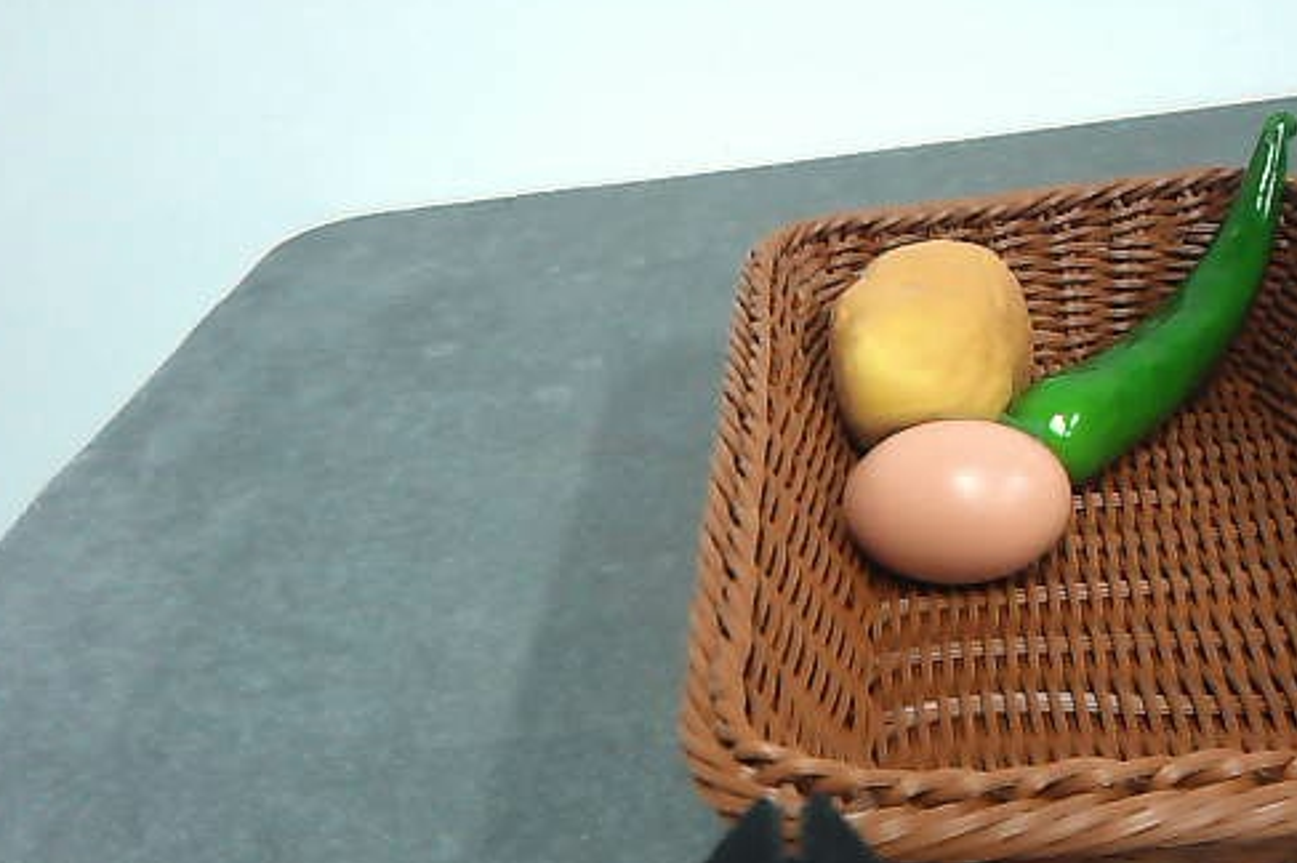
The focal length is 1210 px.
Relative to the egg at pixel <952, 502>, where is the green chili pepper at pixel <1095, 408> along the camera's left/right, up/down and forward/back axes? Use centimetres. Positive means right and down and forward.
(+4.7, -2.8, +4.2)

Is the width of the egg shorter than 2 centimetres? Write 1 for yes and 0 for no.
0

